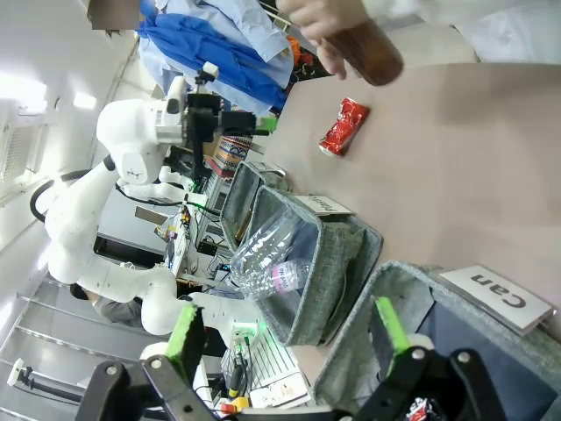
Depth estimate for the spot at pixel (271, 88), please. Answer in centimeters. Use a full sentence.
The estimated depth of the spot at pixel (271, 88) from the camera is 109.7 cm.
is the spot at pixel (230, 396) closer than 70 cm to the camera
No.
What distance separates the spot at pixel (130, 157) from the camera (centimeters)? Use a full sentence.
The camera is separated from the spot at pixel (130, 157) by 53.2 cm.
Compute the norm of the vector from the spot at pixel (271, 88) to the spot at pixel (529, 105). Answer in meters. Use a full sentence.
The spot at pixel (271, 88) and the spot at pixel (529, 105) are 0.942 m apart.
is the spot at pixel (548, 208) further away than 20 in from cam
No.
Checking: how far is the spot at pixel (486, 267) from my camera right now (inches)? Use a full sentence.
The z-distance from the camera to the spot at pixel (486, 267) is 11.8 in.
